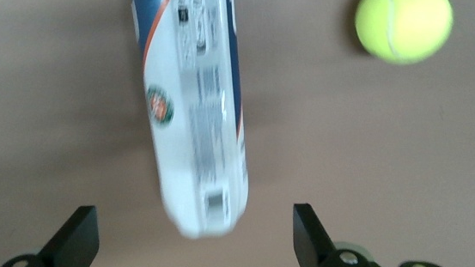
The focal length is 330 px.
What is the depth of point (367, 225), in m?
0.367
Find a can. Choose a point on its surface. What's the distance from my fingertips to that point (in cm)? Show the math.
Where the fingertips would meet: at (195, 209), depth ≈ 16.4 cm
Can: at (184, 1), depth ≈ 21.1 cm
Forward = object depth - fingertip depth = 21.1 - 16.4 = 4.7 cm
Right of the fingertips ≈ -1.0 cm
Down from the fingertips ≈ -11.6 cm
Distance = √(forward² + right² + down²) = √(4.7² + (-1.0)² + (-11.6)²) = 12.6 cm
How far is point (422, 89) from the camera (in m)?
0.321
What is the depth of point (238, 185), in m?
0.264
